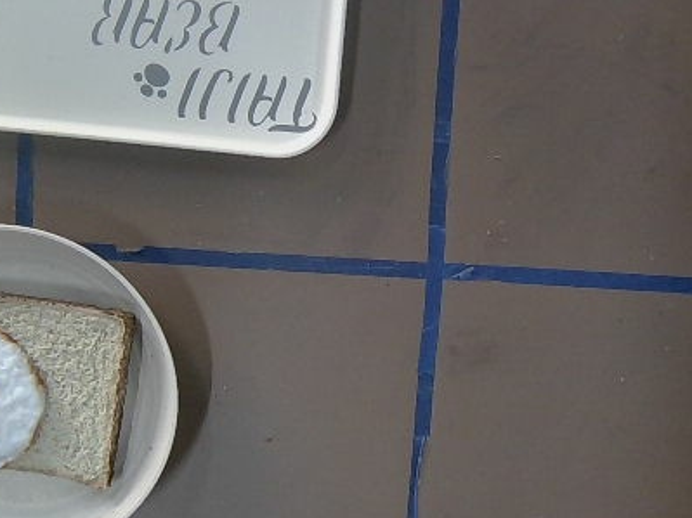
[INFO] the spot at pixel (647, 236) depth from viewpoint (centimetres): 47
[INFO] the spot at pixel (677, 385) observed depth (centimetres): 48
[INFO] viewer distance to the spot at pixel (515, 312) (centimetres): 48
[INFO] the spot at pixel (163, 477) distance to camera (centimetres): 49
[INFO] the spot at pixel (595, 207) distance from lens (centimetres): 47
